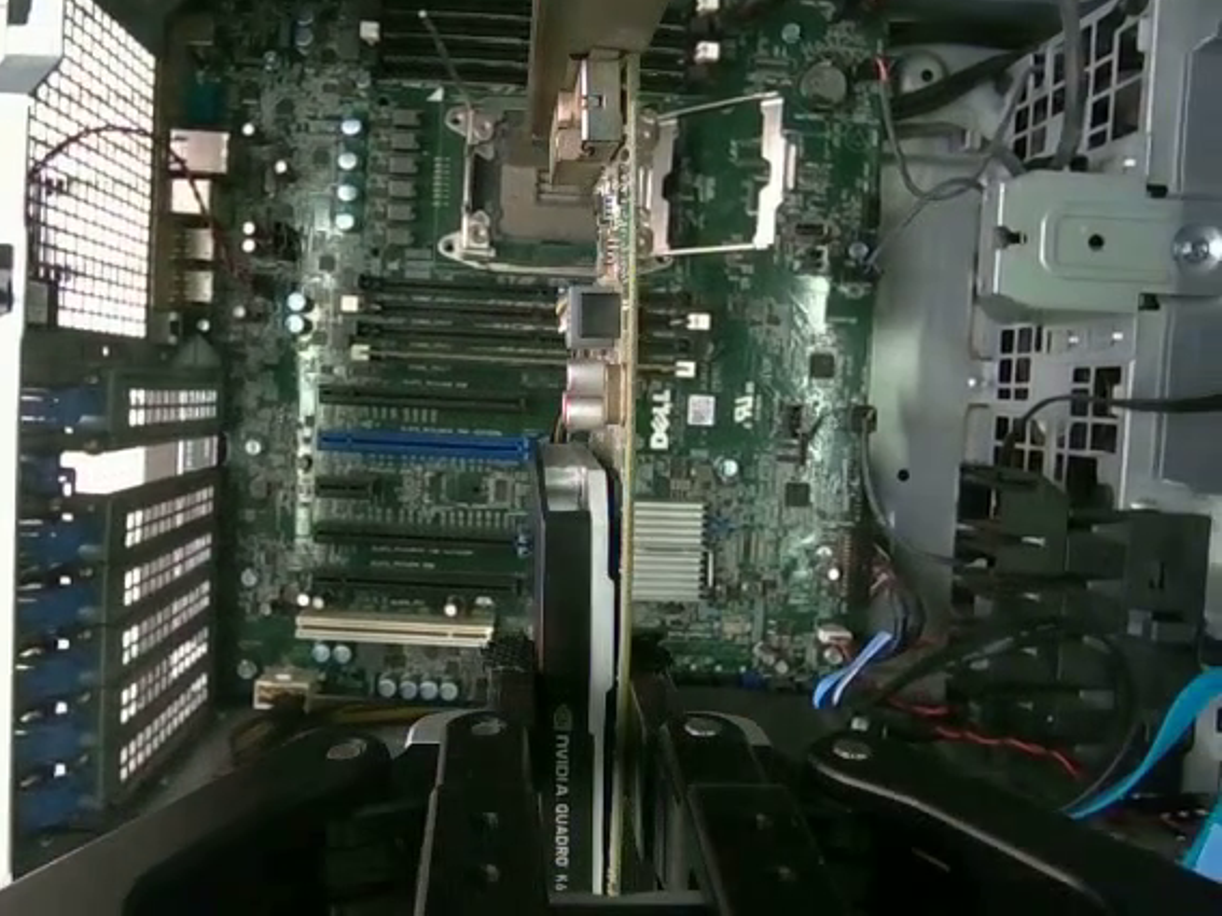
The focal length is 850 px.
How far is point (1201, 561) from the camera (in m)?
0.305
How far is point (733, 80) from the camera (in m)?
0.376
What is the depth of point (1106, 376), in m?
0.318
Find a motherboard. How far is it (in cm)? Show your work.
Pixel: (419, 311)
Opposite edges: (212, 340), (867, 340)
Span in the image = 867 - 212 = 655 px
Real span ≈ 29.2 cm
Distance from the camera = focal length · real span / span in the image = 850 · 29.2 / 655 = 37.9 cm
